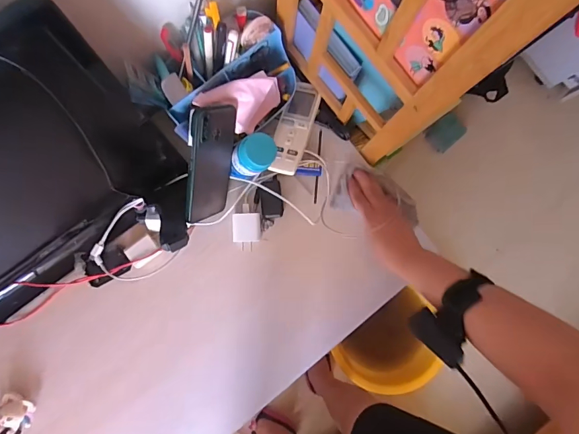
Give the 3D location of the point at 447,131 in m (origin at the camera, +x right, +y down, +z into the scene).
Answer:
(0.542, -0.293, 1.366)

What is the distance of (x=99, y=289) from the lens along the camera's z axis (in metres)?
0.586

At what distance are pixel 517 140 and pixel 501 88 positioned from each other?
0.497 meters

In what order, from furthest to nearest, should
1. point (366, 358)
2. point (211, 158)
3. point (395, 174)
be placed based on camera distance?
point (395, 174) > point (366, 358) > point (211, 158)

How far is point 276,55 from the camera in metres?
0.594

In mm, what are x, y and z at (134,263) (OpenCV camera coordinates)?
(-229, 68, 589)

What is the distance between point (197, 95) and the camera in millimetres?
538

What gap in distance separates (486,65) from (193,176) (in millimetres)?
359

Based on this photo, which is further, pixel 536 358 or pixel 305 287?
pixel 305 287

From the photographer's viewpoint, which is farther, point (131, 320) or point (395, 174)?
point (395, 174)

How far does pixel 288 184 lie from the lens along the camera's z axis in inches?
24.46

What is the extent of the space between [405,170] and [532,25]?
4.355 ft

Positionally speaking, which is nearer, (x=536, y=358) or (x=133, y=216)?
(x=536, y=358)

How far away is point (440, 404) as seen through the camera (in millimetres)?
1141

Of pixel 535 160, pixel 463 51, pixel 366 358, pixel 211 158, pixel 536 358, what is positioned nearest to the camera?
pixel 463 51

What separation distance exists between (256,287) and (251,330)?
2.55 inches

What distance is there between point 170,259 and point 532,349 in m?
0.468

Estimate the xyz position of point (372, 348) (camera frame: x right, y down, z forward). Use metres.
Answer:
(0.247, 0.393, 1.189)

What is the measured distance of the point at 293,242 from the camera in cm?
61.1

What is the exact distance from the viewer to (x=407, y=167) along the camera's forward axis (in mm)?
1518

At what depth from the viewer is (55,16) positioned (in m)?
0.309

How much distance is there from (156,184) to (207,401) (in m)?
0.330

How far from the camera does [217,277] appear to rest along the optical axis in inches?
23.64
